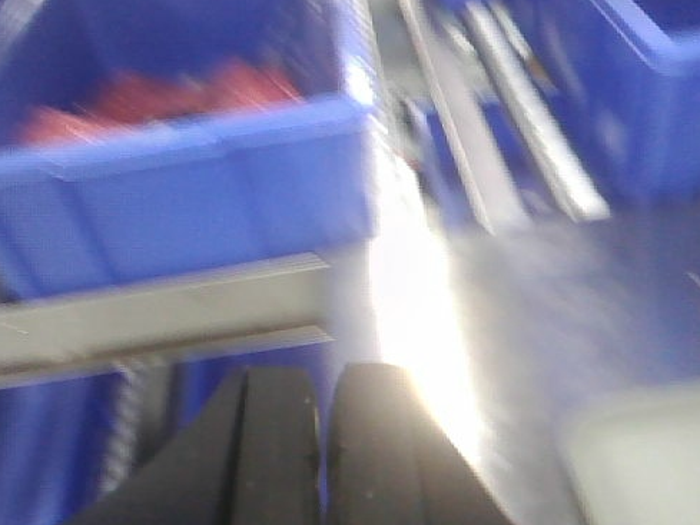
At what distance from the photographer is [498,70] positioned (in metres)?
0.869

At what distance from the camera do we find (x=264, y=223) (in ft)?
1.906

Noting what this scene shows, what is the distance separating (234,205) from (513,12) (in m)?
0.554

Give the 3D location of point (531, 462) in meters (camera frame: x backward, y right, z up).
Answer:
(-0.407, 0.100, -0.111)

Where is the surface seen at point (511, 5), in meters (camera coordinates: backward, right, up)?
(-0.933, 0.207, 0.332)

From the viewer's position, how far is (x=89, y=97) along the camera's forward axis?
0.855 meters

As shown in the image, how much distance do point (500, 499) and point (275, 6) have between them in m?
0.711

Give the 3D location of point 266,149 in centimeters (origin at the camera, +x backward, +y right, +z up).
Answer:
(-52.7, -6.2, 8.5)

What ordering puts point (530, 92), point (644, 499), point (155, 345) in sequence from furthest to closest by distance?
point (530, 92)
point (155, 345)
point (644, 499)

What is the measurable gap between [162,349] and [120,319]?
0.053 metres

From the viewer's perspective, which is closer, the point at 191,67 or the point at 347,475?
the point at 347,475

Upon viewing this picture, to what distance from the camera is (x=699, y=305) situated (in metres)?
0.497

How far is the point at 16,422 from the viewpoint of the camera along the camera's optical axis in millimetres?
1186

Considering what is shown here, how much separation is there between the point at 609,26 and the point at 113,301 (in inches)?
18.51

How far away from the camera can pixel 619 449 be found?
40.7 cm

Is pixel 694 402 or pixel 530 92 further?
pixel 530 92

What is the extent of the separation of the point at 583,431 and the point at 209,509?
36.3 cm

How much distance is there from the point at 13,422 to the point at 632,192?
3.429 feet

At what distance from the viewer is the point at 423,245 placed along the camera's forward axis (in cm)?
58.5

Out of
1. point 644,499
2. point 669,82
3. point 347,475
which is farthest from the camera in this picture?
point 669,82

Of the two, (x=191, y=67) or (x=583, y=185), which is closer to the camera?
(x=583, y=185)

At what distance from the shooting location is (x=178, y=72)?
939 mm

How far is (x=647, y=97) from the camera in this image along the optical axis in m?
0.555
